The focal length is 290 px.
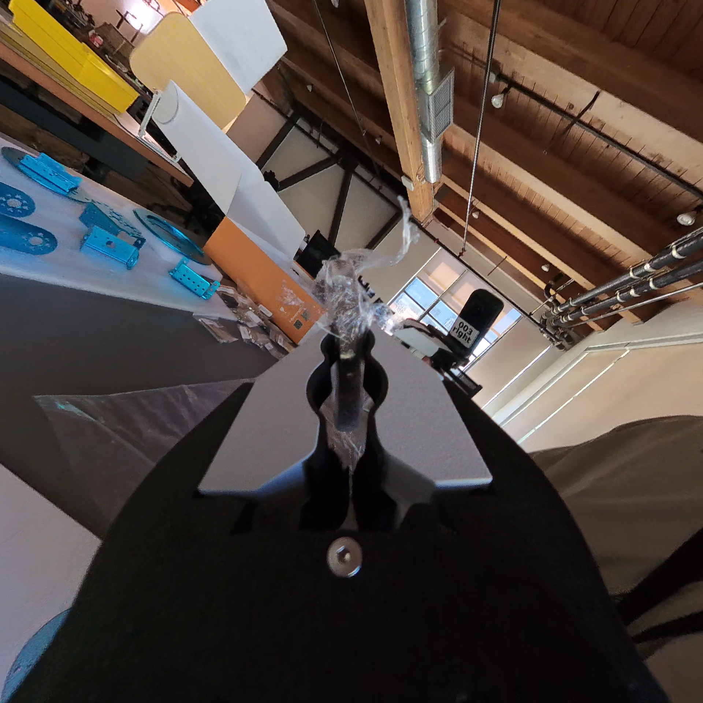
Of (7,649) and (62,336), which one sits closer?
(7,649)

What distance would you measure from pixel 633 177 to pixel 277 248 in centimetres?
385.9

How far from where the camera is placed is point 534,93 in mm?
2826

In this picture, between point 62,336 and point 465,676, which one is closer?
point 465,676

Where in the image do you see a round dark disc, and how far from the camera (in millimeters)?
(346, 391), 127 millimeters

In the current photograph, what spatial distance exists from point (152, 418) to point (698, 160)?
3478mm

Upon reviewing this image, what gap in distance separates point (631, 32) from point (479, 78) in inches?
57.96

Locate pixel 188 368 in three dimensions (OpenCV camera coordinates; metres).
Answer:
(-0.155, 0.016, 0.280)

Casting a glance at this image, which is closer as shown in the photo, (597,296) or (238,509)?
(238,509)

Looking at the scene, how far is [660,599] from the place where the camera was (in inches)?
7.97

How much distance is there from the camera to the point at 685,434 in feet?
1.007

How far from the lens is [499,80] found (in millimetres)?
3010

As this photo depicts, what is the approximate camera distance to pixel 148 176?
155.91 inches

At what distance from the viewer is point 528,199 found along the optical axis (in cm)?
424.1

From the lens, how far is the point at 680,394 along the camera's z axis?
247.9cm

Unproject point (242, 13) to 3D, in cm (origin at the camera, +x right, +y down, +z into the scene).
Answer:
(-33.4, -103.6, 90.5)

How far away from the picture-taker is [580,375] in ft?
14.393

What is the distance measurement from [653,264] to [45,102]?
4.162 meters
